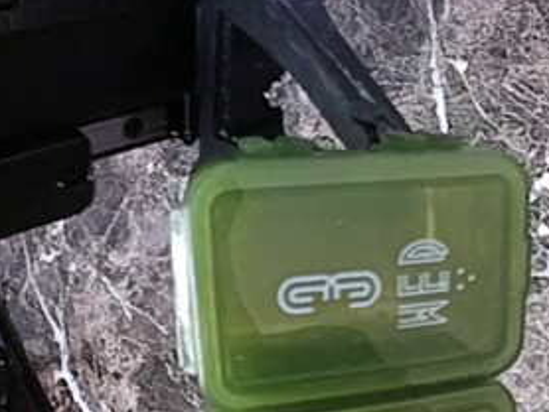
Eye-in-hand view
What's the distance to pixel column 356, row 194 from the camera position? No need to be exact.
7 cm

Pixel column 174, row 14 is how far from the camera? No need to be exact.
16 cm

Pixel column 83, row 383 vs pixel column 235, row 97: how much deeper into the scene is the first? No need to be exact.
30 cm

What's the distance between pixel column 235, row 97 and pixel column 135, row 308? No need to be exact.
31 cm

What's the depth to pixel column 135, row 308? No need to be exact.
44 cm

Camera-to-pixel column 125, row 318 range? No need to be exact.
45 cm

